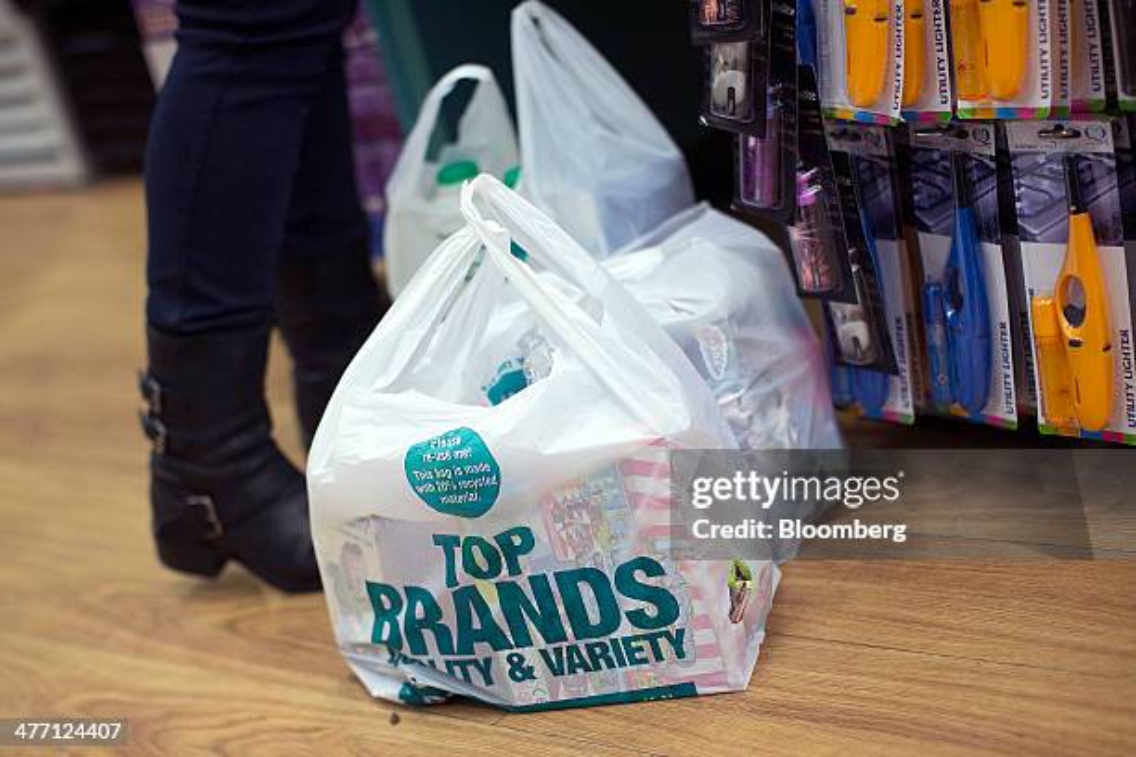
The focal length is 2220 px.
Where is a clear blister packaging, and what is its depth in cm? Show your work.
Pixel: (1077, 275)
Edges: (1058, 123), (1092, 435)
Apparent size = √((1092 - 1058)² + (435 - 123)²) = 314 px
Real size ≈ 26.0 cm
Depth = focal length · real size / apparent size = 2220 · 26.0 / 314 = 183.8 cm
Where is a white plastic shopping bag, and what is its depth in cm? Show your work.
Pixel: (524, 488)
Edges: (468, 184), (587, 704)
Apparent size = √((587 - 468)² + (704 - 184)²) = 533 px
Real size ≈ 43.1 cm
Depth = focal length · real size / apparent size = 2220 · 43.1 / 533 = 179.5 cm
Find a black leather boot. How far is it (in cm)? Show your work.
Pixel: (221, 462)
Edges: (184, 336), (262, 579)
Apparent size = √((262 - 184)² + (579 - 336)²) = 255 px
Real size ≈ 23.3 cm
Depth = focal length · real size / apparent size = 2220 · 23.3 / 255 = 202.8 cm
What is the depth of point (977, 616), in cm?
181.8
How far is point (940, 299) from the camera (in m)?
1.96
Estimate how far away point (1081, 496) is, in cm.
194.6
